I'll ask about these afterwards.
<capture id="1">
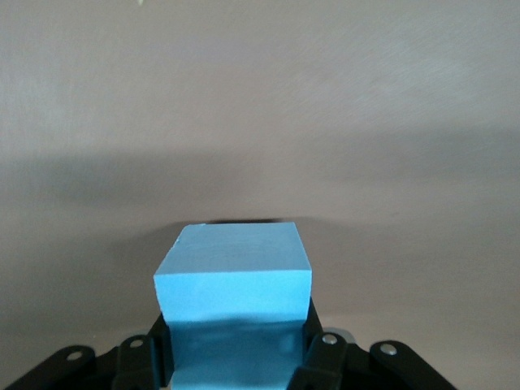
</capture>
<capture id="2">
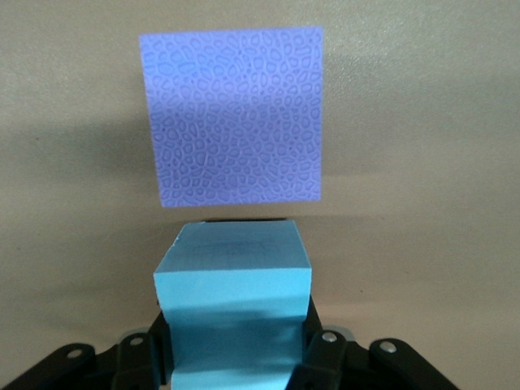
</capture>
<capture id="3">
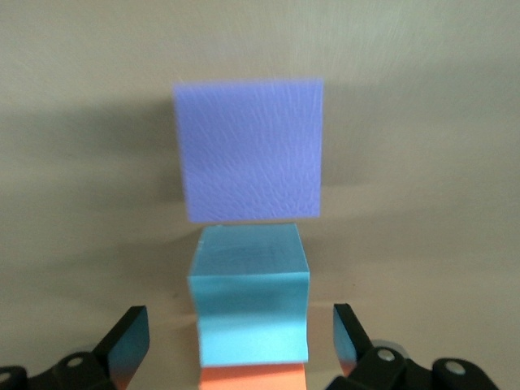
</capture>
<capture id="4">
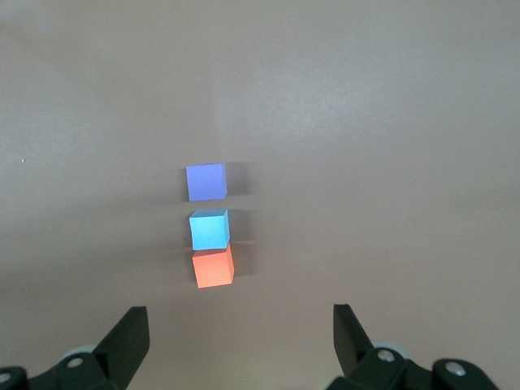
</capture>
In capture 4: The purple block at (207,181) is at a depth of 534 mm.
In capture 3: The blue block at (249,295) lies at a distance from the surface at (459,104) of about 166 mm.
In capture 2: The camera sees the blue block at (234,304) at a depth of 128 mm.
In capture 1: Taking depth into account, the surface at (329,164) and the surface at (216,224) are 74 mm apart.
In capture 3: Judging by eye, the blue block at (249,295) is 155 mm from the camera.
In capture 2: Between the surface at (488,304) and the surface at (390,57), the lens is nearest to the surface at (390,57).
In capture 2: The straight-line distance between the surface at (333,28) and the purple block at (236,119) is 65 mm.
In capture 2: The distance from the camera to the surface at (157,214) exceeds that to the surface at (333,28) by 29 mm.
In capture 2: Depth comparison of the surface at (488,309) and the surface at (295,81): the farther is the surface at (488,309).
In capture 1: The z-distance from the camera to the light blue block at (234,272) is 125 mm.
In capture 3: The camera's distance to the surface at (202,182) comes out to 137 mm.
